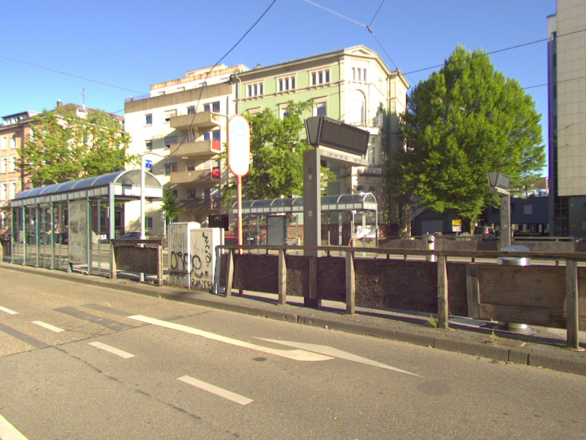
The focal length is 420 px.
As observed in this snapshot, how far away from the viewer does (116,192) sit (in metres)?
11.5

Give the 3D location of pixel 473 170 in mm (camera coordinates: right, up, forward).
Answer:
(12405, 3301, 29242)

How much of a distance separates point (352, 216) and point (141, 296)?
12.9m

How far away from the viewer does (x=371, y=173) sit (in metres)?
35.0

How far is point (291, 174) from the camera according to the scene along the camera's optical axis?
30.0 metres

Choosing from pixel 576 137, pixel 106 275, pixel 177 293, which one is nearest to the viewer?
pixel 177 293

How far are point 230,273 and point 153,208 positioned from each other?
39.5 metres

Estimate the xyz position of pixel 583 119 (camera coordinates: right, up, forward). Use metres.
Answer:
(22.62, 7.62, 33.39)

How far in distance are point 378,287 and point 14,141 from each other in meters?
66.6

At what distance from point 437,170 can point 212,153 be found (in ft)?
68.5

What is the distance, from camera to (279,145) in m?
32.4

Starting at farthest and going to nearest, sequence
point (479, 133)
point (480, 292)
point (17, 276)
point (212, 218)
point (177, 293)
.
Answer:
point (212, 218), point (479, 133), point (17, 276), point (177, 293), point (480, 292)

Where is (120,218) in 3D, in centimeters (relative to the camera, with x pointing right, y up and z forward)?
(-2507, 17, 6052)

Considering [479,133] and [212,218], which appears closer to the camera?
[479,133]

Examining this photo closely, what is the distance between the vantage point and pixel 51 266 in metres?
16.5

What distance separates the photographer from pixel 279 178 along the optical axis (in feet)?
98.8

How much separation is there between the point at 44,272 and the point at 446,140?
24879 mm

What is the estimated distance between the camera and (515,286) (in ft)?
16.6

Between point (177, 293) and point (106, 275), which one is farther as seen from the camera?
point (106, 275)

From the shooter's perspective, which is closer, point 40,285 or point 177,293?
point 177,293

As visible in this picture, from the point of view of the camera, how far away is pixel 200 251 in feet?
29.3

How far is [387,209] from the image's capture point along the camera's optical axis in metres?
40.4

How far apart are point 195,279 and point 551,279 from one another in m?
6.59
